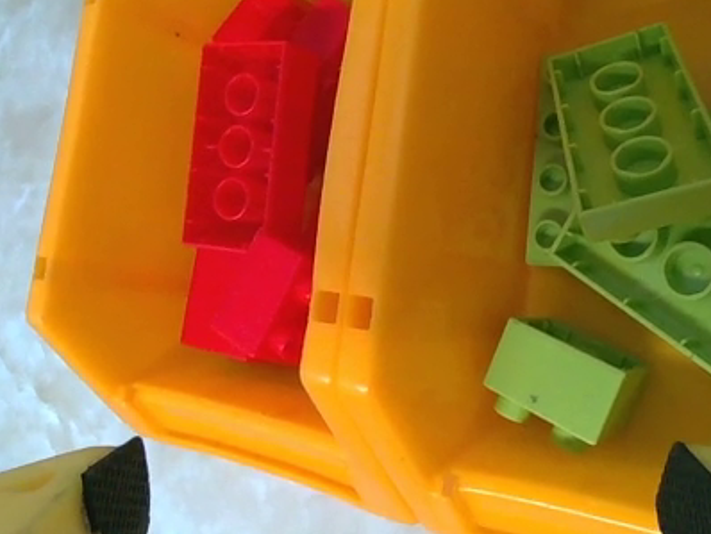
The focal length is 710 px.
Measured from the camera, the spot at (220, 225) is 0.219 m away.
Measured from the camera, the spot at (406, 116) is 0.150 m away.
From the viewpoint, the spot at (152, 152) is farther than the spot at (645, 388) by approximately 0.055 m.
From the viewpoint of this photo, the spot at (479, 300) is 0.181 m away.
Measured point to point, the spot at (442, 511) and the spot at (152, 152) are 0.149 m apart.
